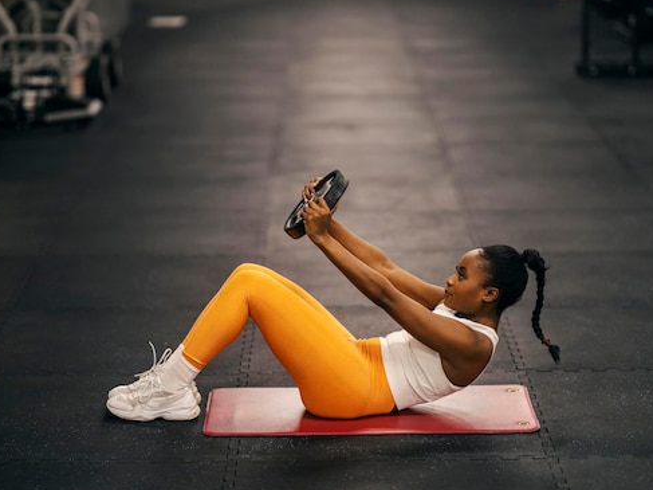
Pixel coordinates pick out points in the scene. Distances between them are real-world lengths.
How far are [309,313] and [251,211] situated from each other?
2740 millimetres

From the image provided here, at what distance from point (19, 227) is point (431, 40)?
574 centimetres

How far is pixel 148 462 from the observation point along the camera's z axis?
379 cm

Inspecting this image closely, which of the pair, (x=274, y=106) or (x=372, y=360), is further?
(x=274, y=106)

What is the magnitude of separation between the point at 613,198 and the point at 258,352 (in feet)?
9.01

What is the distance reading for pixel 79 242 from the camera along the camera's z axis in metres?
5.98

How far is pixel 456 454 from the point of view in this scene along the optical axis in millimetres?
3821

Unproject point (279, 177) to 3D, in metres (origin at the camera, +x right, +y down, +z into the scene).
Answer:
(-0.28, -0.40, 7.11)

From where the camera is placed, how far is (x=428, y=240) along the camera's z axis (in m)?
5.97

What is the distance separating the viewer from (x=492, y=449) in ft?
12.7

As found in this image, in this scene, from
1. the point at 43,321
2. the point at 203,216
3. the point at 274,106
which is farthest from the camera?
the point at 274,106

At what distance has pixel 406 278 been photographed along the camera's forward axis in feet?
13.2

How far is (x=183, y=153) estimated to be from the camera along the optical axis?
24.9 ft

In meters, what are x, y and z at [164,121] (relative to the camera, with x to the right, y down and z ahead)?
(-1.13, -0.86, 8.37)

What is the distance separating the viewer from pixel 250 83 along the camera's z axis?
9.47m

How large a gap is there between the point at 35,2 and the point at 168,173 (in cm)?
235

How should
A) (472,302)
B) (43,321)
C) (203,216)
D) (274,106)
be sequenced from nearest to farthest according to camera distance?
(472,302) < (43,321) < (203,216) < (274,106)

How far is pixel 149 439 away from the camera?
3.93 meters

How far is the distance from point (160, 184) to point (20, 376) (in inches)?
104

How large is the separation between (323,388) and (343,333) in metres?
0.19

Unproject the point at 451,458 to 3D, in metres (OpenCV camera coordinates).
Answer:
(0.39, 0.67, 3.80)

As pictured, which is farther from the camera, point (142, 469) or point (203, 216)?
point (203, 216)
